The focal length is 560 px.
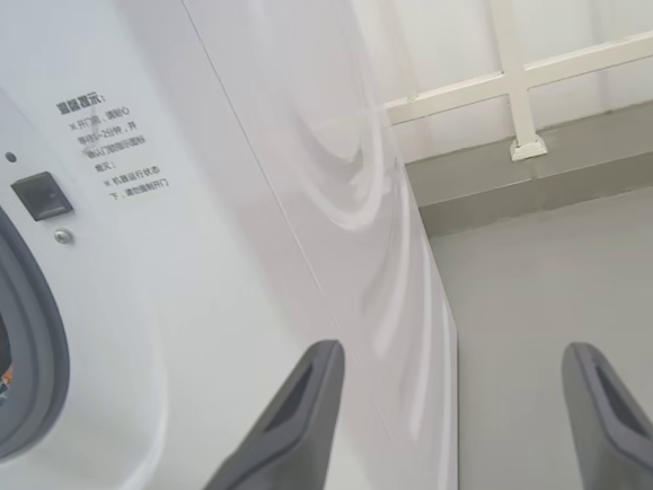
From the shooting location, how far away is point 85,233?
1.049 ft

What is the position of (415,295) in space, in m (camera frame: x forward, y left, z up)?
(0.608, -0.097, -0.055)

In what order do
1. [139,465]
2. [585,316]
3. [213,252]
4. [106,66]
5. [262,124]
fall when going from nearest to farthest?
1. [106,66]
2. [213,252]
3. [262,124]
4. [139,465]
5. [585,316]

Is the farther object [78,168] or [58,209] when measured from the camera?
[58,209]

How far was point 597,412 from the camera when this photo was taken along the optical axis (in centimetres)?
7.9

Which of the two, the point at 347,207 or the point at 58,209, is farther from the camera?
the point at 347,207

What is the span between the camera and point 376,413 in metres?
0.390

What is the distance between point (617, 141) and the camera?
3.504 feet

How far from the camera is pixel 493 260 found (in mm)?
993

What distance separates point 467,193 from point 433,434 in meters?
0.680

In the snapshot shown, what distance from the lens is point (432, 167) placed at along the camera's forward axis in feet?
4.311

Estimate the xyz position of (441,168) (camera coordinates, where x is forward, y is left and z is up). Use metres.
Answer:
(1.280, -0.262, 0.176)

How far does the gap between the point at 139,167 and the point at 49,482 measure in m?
0.302

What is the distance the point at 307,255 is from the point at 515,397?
0.460 m

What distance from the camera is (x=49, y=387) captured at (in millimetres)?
388

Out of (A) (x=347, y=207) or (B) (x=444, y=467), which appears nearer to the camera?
(A) (x=347, y=207)

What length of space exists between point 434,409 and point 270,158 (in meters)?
0.353

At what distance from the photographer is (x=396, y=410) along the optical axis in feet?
1.442

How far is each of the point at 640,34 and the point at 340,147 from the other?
91.7cm

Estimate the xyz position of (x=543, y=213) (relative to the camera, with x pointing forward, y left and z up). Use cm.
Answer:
(106.7, -42.8, 6.6)

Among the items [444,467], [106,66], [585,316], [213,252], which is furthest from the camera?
[585,316]

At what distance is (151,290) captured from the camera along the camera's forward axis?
0.307 metres

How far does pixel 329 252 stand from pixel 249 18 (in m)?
0.145
